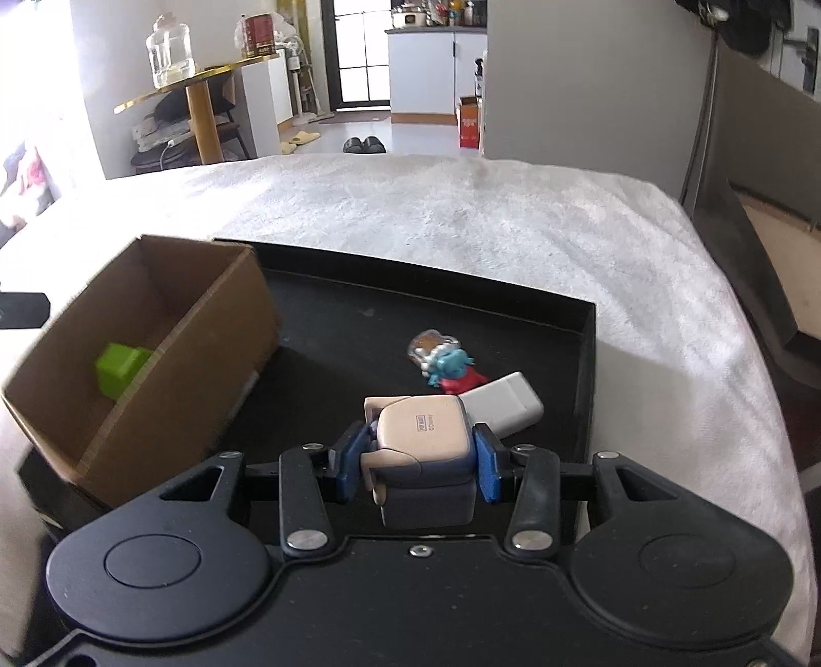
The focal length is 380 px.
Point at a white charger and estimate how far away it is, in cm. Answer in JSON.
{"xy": [505, 405], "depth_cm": 24.4}
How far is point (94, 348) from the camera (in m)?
0.24
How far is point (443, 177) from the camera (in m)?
0.59
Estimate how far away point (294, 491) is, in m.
0.07
